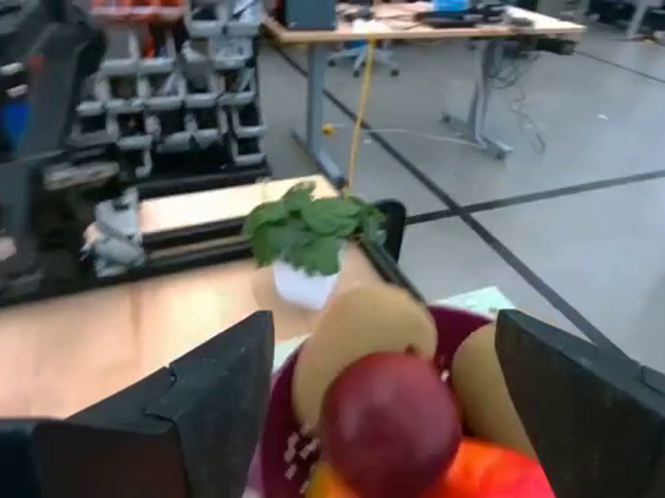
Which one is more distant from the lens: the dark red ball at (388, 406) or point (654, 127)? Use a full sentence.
Between the dark red ball at (388, 406) and point (654, 127), the greater distance from the camera belongs to point (654, 127).
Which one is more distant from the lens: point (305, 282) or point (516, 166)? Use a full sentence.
Between point (305, 282) and point (516, 166), the greater distance from the camera belongs to point (516, 166).
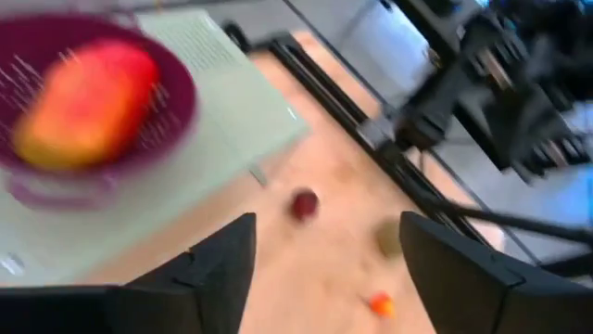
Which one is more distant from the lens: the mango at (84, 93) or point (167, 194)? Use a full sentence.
Between the mango at (84, 93) and point (167, 194), the greater distance from the camera belongs to point (167, 194).
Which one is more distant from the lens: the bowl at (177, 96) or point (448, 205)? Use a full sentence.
Between the bowl at (177, 96) and point (448, 205), the greater distance from the camera belongs to point (448, 205).
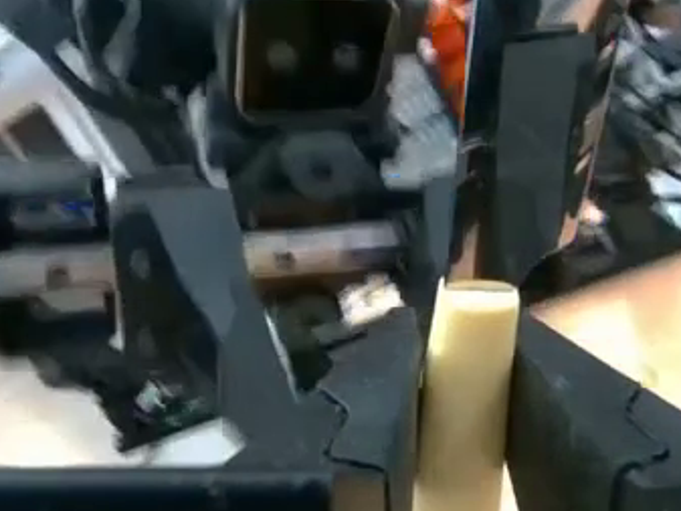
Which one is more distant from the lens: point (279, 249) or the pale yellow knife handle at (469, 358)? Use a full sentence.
Between point (279, 249) and the pale yellow knife handle at (469, 358), the greater distance from the camera belongs to point (279, 249).
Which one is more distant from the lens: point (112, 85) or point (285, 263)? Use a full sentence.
Between point (112, 85) and point (285, 263), the greater distance from the camera belongs to point (112, 85).
